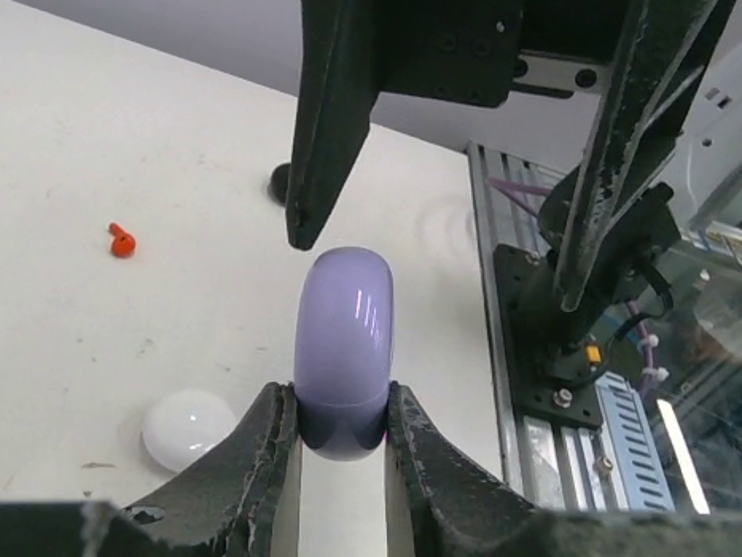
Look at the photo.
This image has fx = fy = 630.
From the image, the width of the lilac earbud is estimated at 20 millimetres.
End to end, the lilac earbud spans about 45 millimetres.
